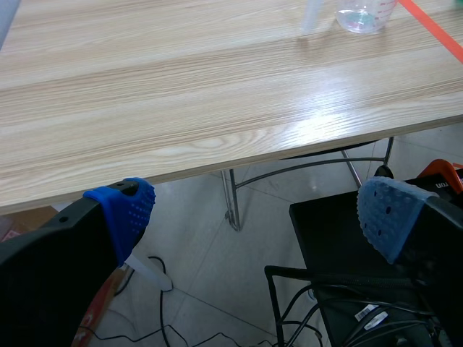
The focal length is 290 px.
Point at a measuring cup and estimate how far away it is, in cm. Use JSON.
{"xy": [359, 16], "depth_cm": 39.6}
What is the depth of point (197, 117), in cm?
35.0
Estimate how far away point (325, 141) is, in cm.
31.9
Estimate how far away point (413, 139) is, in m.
1.211
